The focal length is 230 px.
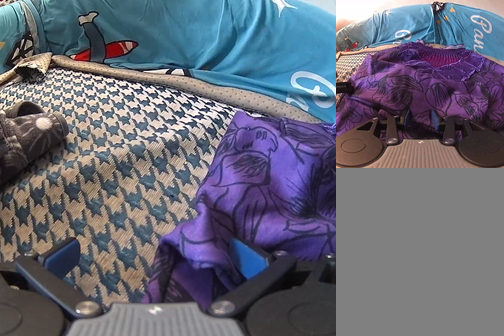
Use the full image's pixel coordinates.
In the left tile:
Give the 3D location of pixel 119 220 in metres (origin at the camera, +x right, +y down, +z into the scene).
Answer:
(-0.038, 0.041, 0.175)

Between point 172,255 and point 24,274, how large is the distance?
9.8 centimetres

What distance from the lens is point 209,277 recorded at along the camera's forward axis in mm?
138

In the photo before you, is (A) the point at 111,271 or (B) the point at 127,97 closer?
(A) the point at 111,271

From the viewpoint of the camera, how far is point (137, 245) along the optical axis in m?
0.161

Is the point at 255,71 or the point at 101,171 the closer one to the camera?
the point at 101,171

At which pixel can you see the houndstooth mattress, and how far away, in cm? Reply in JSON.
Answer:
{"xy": [118, 157], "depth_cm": 20.8}

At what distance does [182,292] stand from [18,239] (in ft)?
0.447

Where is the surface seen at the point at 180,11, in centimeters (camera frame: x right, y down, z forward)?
(2.3, -24.5, 29.9)

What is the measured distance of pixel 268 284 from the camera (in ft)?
0.228

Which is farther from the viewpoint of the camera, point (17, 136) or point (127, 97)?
point (127, 97)

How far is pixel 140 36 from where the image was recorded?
343 millimetres

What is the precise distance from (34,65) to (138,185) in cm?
31.0

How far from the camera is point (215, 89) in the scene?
30.2 centimetres

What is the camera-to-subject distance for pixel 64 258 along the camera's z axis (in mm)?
107

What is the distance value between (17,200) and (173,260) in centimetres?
14.3

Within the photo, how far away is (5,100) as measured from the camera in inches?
11.62

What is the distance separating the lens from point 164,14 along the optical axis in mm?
310
